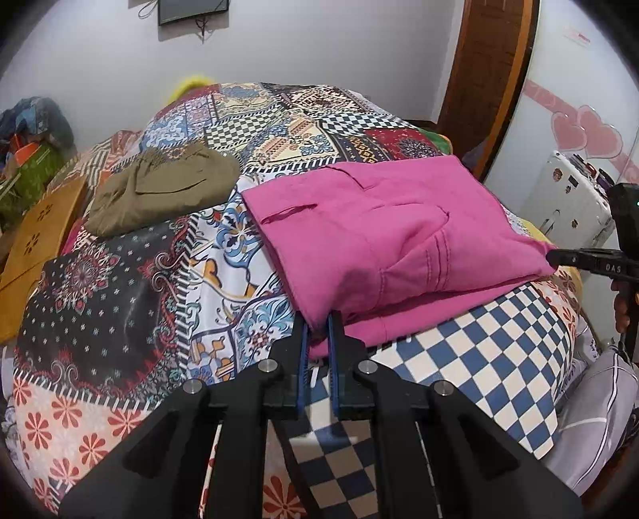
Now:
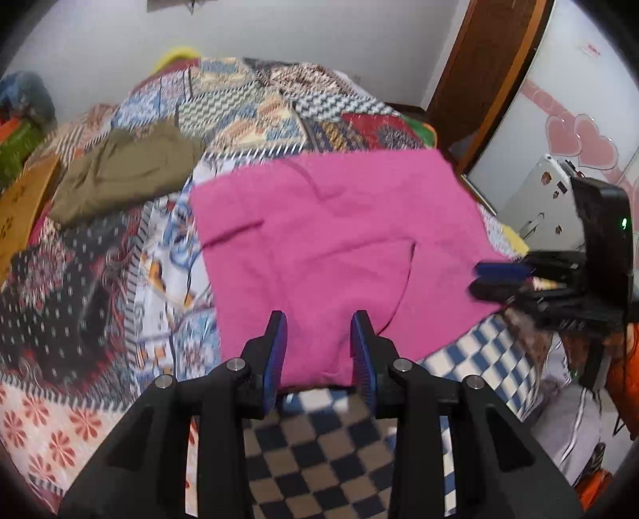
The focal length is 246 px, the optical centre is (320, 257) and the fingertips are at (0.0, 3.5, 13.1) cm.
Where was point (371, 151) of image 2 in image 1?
[397, 161]
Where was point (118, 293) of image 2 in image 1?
[167, 295]
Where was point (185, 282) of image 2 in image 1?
[243, 277]
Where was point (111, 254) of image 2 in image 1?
[160, 257]
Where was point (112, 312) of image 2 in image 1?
[162, 312]
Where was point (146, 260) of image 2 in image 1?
[196, 265]
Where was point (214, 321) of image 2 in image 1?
[280, 308]
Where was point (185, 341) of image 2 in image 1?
[250, 328]
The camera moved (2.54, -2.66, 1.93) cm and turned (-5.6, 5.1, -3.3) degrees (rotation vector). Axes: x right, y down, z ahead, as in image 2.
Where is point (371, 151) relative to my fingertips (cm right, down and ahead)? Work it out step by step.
Same point in image 1: (397, 161)
Lens distortion: too large to triangulate
Depth ≈ 30.3 cm
Right of the camera ≈ 6.8 cm
Down from the camera ≈ -14.1 cm
Offset = (right, down, depth) - fingertips = (6.8, -14.1, 30.3) - (0.0, 3.5, 13.1) = (6.8, -17.6, 17.2) cm
Between the fingers? no
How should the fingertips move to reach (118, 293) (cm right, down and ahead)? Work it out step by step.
Same point in image 1: (167, 295)
Lens distortion: too large to triangulate
Depth ≈ 17.2 cm
Right of the camera ≈ -19.2 cm
Down from the camera ≈ 3.4 cm
Offset = (right, down, depth) - fingertips = (-19.2, 3.4, 17.2) - (0.0, 3.5, 13.1) = (-19.2, -0.1, 4.1) cm
Between the fingers? no
